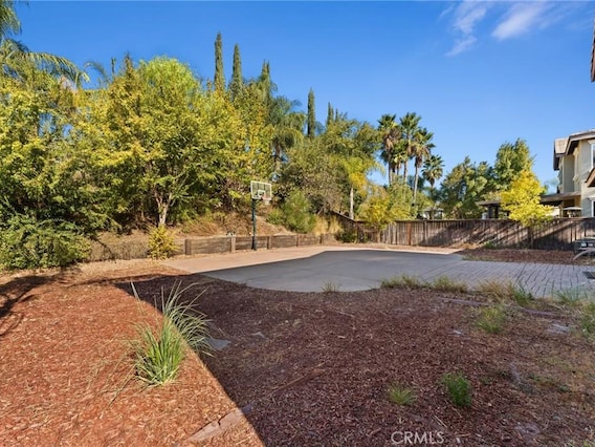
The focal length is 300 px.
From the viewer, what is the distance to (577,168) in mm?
16772

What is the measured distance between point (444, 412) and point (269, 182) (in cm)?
1713

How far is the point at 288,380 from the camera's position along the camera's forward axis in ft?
8.21

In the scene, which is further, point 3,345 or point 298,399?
point 3,345

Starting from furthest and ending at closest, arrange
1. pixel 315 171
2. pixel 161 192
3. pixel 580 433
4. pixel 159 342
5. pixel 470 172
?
pixel 470 172, pixel 315 171, pixel 161 192, pixel 159 342, pixel 580 433

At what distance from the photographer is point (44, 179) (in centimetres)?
763

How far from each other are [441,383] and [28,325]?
4.72 m

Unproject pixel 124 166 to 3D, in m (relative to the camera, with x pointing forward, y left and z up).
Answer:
(10.70, 6.25, 2.06)

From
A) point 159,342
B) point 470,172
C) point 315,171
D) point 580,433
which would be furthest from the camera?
point 470,172

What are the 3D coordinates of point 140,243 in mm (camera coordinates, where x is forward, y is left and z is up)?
(10408, 5480, -707)

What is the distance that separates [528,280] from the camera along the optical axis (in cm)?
711

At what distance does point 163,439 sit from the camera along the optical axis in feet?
5.95

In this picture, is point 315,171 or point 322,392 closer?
point 322,392

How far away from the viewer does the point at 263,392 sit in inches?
91.6

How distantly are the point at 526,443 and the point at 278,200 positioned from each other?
719 inches

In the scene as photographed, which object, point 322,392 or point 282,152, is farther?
point 282,152

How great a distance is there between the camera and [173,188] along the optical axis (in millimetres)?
12191

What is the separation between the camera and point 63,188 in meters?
8.33

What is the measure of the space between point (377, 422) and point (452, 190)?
32062 mm

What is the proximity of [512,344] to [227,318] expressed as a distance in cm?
334

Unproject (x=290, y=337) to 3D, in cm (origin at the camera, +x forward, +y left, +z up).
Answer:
(346, 8, -129)

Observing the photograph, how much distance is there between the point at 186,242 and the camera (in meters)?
11.7

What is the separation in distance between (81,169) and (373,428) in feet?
33.7
